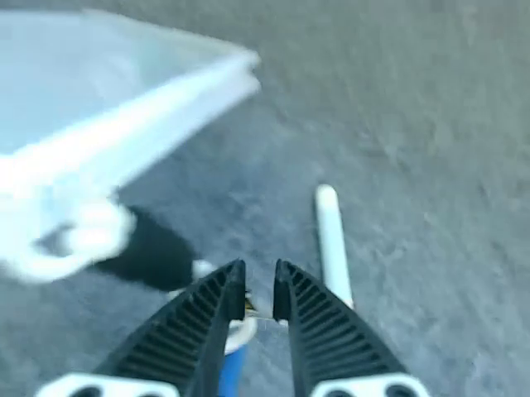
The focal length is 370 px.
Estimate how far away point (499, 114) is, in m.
0.24
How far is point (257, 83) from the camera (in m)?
0.25
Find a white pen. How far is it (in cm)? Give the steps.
Pixel: (333, 239)
Endpoints: (319, 249), (344, 245)
Span in pixels = sqrt((344 - 319)**2 + (249 - 245)**2) = 25 px
Actual span ~ 1.4 cm
Depth = focal length * actual span / span in pixels = 370 * 1.4 / 25 = 20.7 cm
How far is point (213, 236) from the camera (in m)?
0.21
